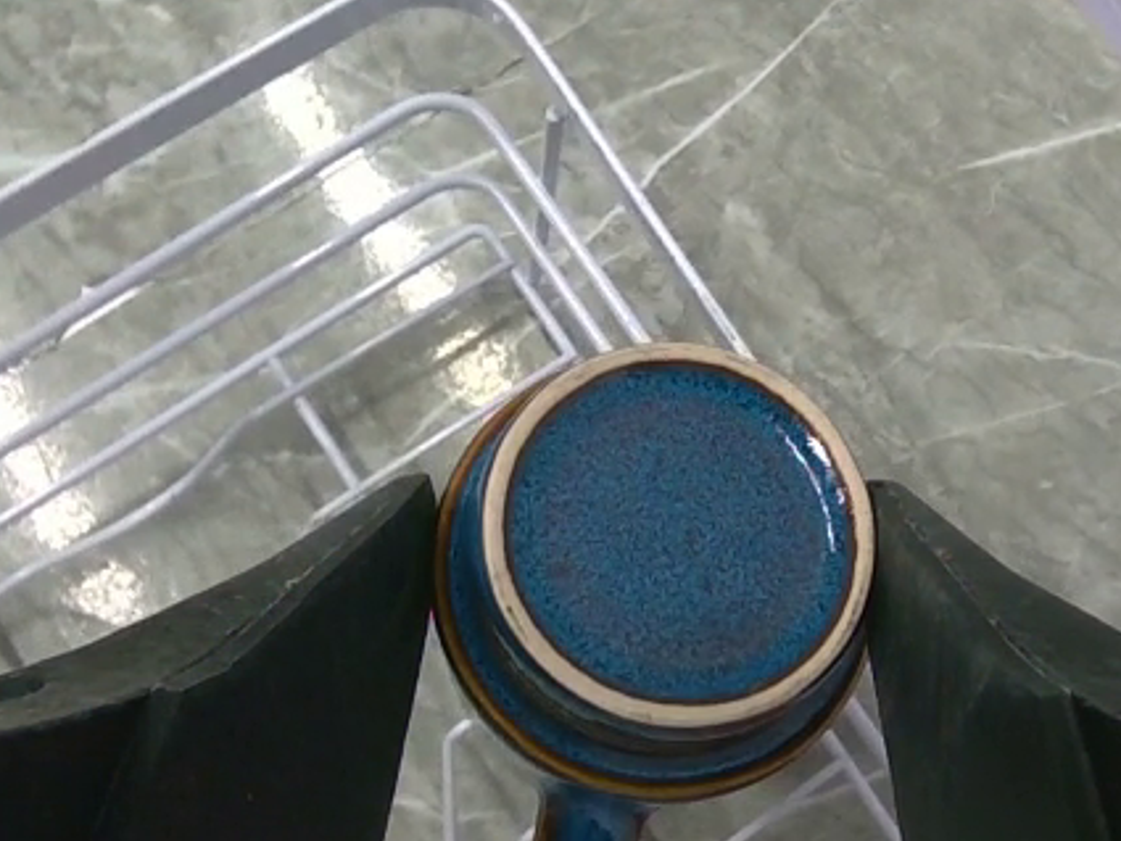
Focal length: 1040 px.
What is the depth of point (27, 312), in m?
0.28
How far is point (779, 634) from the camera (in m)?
0.13
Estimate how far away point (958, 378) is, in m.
0.29
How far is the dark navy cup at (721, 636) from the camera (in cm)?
13.4
